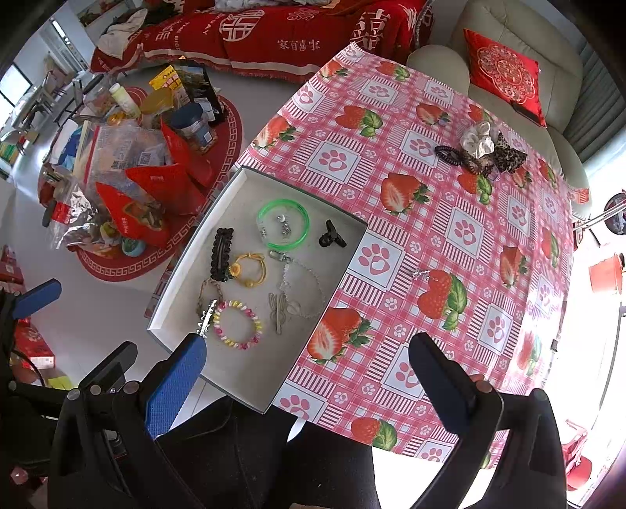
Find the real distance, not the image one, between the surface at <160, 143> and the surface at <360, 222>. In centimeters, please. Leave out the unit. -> 56.5
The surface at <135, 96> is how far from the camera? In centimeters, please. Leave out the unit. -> 60.1
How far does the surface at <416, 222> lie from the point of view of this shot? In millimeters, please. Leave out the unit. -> 350
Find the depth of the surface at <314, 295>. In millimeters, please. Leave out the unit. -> 329
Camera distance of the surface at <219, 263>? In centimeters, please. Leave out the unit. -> 33.4
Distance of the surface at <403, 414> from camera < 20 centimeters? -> no
